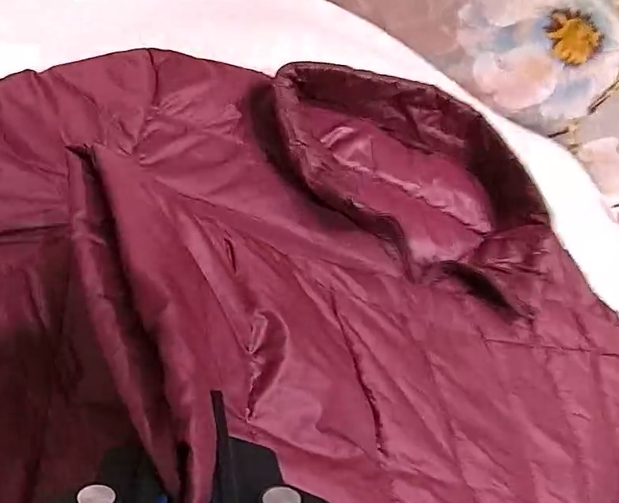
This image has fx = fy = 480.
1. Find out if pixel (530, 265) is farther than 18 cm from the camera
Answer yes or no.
Yes
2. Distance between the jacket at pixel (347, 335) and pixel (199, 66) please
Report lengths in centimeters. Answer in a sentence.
That's roughly 19.0 cm.
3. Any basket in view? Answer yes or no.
No
